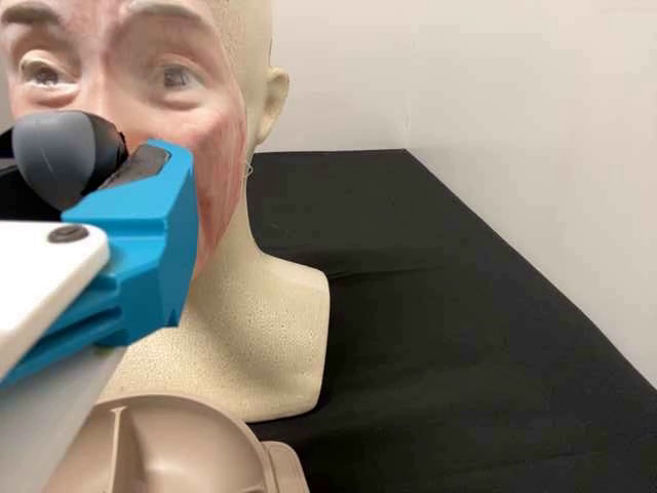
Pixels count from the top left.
How far back from the lens is the spot at pixel [273, 435]?
32.1 cm
what is distance of the spot at pixel [95, 470] to the camera
27.9 cm
From this vantage point, how far off is the spot at pixel [487, 43]?
60.4 cm
How far back is the spot at pixel [284, 299] relative to the spot at pixel [111, 411], as seen by the camera?
6.3 cm
Compute the depth of the spot at pixel [433, 125] in camera coordinates.
79.9 cm
I'd like to know the distance between the spot at pixel [284, 299] and the spot at pixel [273, 435].
9.9 cm
